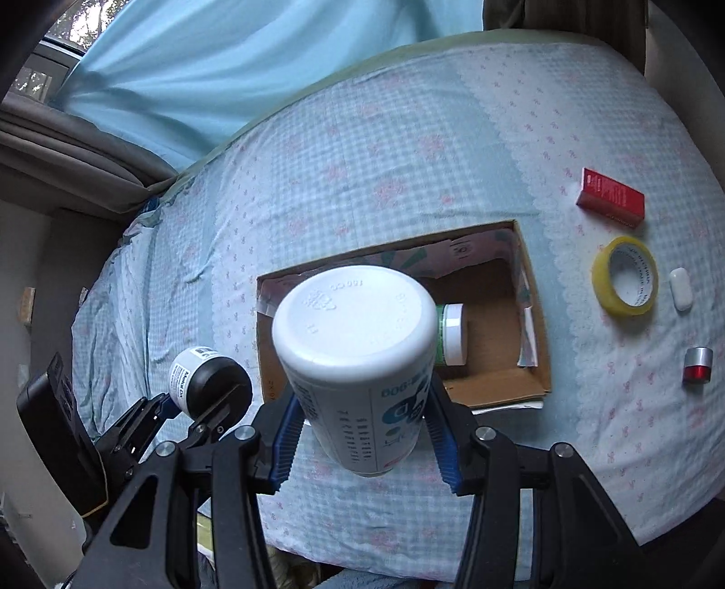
What depth does the camera see the spot at pixel (356, 379) at in centimeters? A rough figure will do. Spell it out.

seven centimetres

Tell me which of the blue checked sheet at (408, 159) and the spot at pixel (449, 256) sits nearer to the lens.

the spot at pixel (449, 256)

Would the box at (539, 354) be more than 40 centimetres from the camera in this shot?

no

Compute the depth of the spot at pixel (502, 170) in camera coordinates. [centimeters] A rough figure will do. Spell it out.

thirty-four centimetres

Could you estimate how much farther the spot at pixel (543, 237) is from the camera than the spot at pixel (470, 483) in centimeters? A rough figure will do. Spell it out.

twenty-five centimetres

Report the depth value at the tall white bottle at (358, 349). [centimeters] A rough figure will do. Spell it out.

eight centimetres

how far is it the tall white bottle at (358, 349) to the spot at pixel (470, 483)
[centimeters] A rough figure will do. Spell it out.

five centimetres

How far away does the spot at pixel (287, 176) sit from the point where this was shot in centimeters? A rough figure will do. Spell it out.

fifty-one centimetres

